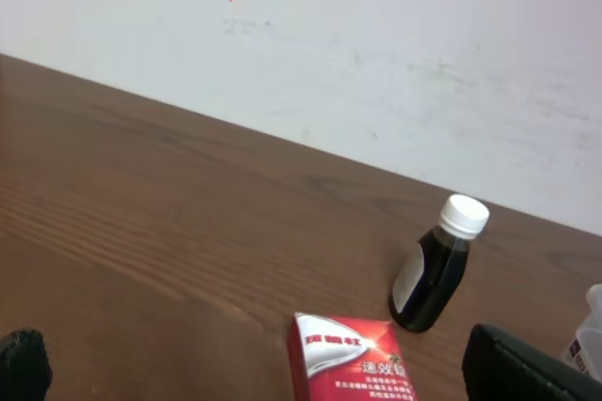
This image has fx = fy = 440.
How long does the dark bottle measure from end to end? I need it in cm. No need to be exact.
12 cm.
Taking depth into account, what's the distance between the small red carton seen at (x=352, y=382) and the white cap seen at (x=463, y=212)? I need it in cm. No need to be exact.
14 cm.
